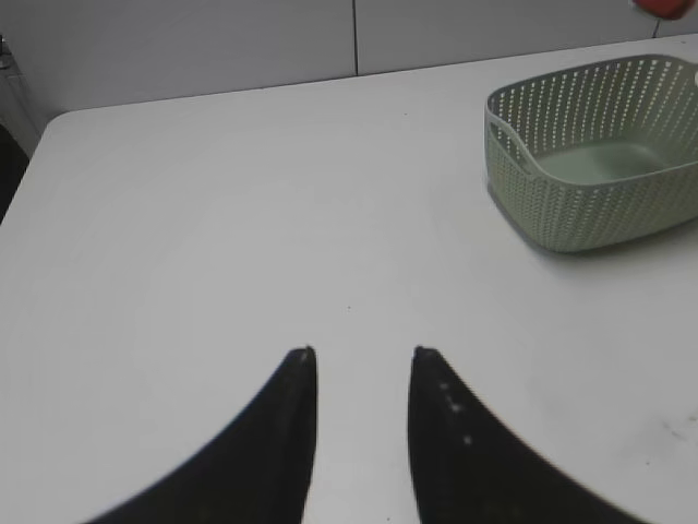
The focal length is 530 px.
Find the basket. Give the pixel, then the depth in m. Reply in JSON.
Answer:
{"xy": [589, 209], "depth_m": 0.391}

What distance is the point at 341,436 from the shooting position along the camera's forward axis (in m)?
0.345

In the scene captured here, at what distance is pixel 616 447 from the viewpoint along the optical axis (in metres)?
0.337

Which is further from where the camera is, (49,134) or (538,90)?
(49,134)

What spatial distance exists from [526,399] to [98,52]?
57.6 centimetres

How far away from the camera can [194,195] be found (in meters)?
0.525

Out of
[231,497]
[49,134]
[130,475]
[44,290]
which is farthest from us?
[49,134]

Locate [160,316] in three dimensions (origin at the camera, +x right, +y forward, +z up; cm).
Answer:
(-14.7, 42.0, -5.6)

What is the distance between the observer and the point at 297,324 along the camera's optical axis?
1.341 ft

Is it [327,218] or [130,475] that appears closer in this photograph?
[130,475]

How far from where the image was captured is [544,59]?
702 millimetres

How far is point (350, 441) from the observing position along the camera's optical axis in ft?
1.125

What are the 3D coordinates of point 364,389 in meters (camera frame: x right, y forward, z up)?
(0.011, 0.367, -0.099)

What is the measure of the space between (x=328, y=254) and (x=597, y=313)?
0.215 m

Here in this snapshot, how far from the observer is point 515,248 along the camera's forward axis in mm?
454

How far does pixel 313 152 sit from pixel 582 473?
0.382 meters

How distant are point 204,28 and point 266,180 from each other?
0.215 meters

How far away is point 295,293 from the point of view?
0.431 meters
